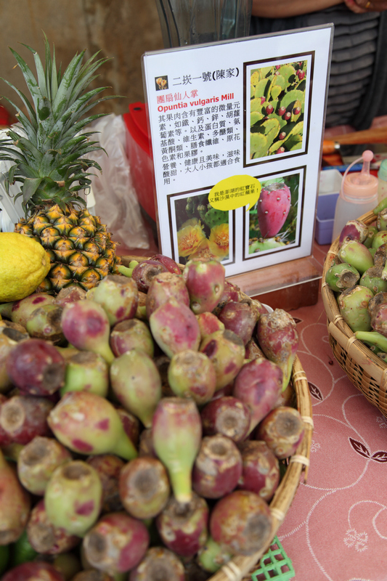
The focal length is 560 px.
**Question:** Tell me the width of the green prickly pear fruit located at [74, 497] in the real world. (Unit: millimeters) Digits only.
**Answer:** 36

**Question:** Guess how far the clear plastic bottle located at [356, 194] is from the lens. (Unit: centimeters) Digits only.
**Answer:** 68.2

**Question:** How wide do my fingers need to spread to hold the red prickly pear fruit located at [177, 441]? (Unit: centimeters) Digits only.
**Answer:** 3.1

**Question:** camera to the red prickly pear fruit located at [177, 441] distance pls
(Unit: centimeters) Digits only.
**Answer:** 36.6

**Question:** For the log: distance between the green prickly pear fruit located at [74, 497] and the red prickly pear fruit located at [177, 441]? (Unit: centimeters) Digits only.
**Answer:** 7.3

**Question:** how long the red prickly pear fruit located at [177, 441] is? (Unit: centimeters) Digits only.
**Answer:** 6.9

